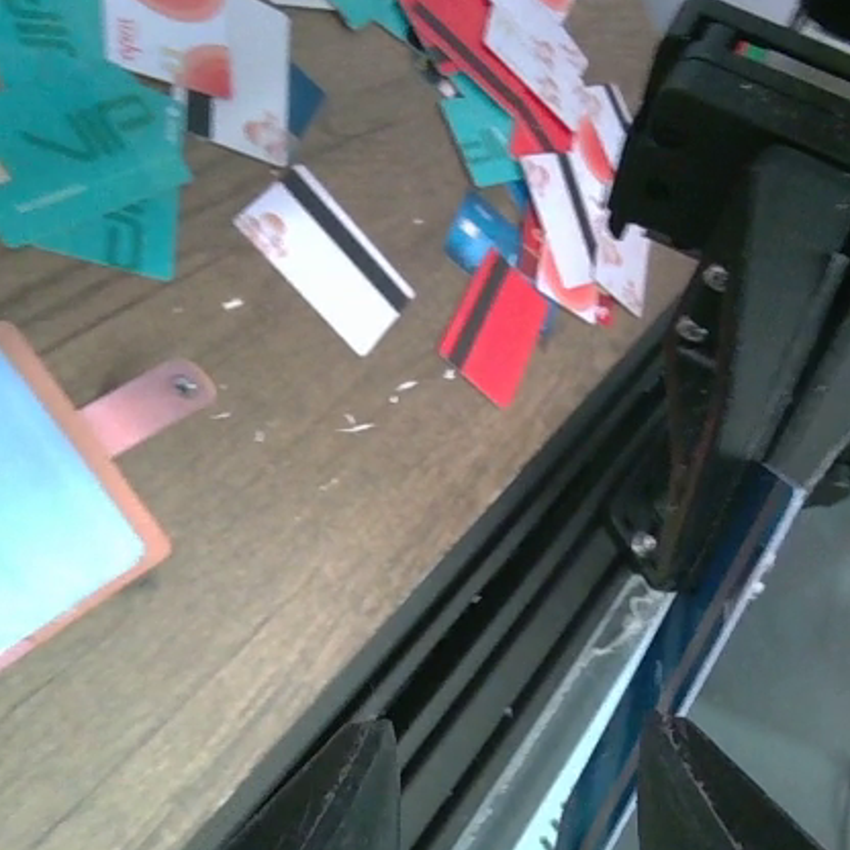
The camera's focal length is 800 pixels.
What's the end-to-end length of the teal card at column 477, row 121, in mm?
Looks like 68mm.
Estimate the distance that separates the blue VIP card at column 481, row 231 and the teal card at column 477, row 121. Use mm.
approx 72mm
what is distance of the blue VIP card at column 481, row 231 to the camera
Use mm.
The blue VIP card at column 481, row 231 sits about 469mm away.
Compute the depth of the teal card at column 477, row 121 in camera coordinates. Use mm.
Depth: 482mm.
